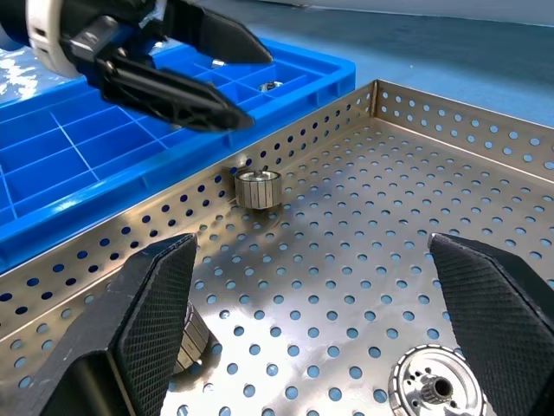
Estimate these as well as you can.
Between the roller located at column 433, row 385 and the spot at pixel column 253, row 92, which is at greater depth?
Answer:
spot at pixel column 253, row 92
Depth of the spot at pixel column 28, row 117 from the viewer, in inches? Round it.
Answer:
15
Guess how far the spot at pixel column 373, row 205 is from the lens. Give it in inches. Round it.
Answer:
10
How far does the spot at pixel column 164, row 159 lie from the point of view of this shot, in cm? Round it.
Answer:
25
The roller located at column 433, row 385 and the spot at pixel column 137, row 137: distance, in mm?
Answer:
314
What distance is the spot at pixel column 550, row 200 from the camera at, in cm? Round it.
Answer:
25
